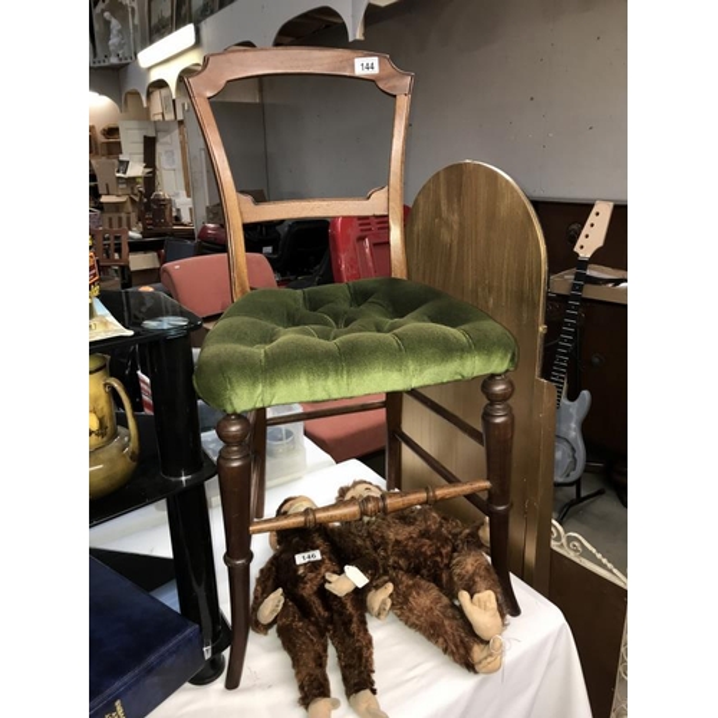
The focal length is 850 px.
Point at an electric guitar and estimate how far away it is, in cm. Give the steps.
Position in the image: (565, 345)
Edges: (562, 483), (599, 201)
Size in pixels = √((599 - 562)² + (483 - 201)²) = 284 px
Physical size ≈ 95.0 cm
Depth = focal length × physical size / size in pixels = 850 × 95.0 / 284 = 284.3 cm
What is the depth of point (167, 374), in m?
1.260
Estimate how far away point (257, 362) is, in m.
1.217
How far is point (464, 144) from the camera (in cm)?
380.0
